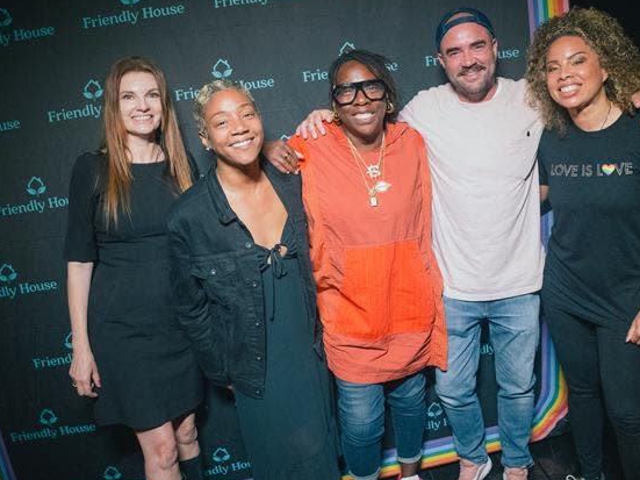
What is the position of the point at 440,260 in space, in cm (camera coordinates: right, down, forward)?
(51, 9, 215)

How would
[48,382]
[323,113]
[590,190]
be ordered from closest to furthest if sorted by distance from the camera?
[590,190] → [323,113] → [48,382]

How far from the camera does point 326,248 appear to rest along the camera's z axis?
77.4 inches

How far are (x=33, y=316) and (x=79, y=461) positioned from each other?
0.76m

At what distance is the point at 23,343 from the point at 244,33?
178 centimetres

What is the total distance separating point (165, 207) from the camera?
2.02m

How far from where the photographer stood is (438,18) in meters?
2.43

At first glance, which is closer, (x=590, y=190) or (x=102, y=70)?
(x=590, y=190)

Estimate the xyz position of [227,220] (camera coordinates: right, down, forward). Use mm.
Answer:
(-310, -62, 1830)

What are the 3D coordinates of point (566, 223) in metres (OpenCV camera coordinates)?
(0.94, -0.06, 1.92)

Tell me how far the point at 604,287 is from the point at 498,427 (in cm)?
96

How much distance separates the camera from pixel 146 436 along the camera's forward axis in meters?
2.08

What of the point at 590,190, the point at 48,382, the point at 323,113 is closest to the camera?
the point at 590,190

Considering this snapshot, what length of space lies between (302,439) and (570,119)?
5.26 ft

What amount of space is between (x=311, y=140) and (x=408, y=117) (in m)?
0.45

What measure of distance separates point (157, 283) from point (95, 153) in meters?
0.53

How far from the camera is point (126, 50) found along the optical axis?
8.03 ft

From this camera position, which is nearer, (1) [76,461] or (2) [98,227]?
(2) [98,227]

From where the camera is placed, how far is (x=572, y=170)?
187cm

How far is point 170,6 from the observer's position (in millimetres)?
2432

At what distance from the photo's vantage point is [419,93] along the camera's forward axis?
2.27 metres

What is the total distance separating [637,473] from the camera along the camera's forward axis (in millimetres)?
1834
